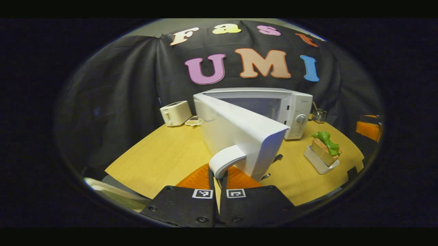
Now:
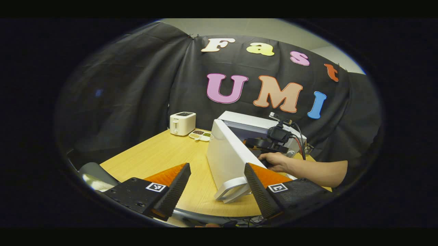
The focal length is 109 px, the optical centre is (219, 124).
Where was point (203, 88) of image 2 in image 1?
[186, 75]
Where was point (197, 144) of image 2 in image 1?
[195, 130]
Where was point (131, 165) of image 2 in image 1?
[131, 163]
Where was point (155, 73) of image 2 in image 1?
[136, 75]
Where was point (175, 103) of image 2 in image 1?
[164, 96]
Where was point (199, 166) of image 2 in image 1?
[197, 151]
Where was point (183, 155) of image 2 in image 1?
[180, 144]
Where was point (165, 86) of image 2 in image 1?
[150, 84]
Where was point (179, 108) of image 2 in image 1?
[170, 101]
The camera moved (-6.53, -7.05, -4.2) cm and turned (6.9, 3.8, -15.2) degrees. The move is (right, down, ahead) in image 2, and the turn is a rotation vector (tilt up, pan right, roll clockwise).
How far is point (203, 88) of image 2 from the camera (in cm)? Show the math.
Same point in image 1: (186, 75)
Lens distortion: too large to triangulate
Depth by eye ≈ 77.4 cm
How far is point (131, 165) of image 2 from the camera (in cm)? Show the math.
Same point in image 1: (131, 163)
Lens distortion: too large to triangulate
Depth by eye ≈ 31.0 cm
